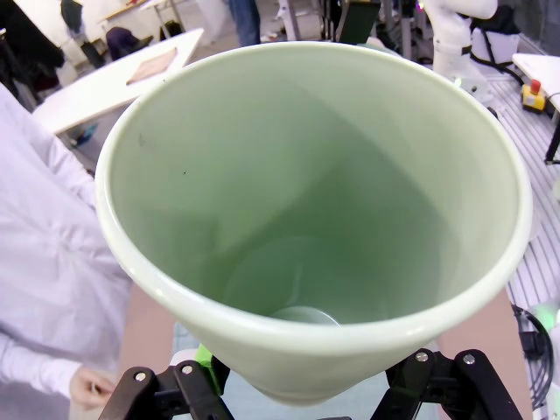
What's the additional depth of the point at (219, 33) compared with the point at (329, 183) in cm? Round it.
Taking the point at (329, 183) as the reference, the point at (219, 33) is farther away by 340 centimetres.

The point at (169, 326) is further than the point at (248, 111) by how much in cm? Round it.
The additional distance from the camera to the point at (169, 326), beyond the point at (248, 111), is 34 centimetres.

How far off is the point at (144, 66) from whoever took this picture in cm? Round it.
Seen from the camera, the point at (144, 66) lies at a depth of 121 centimetres.

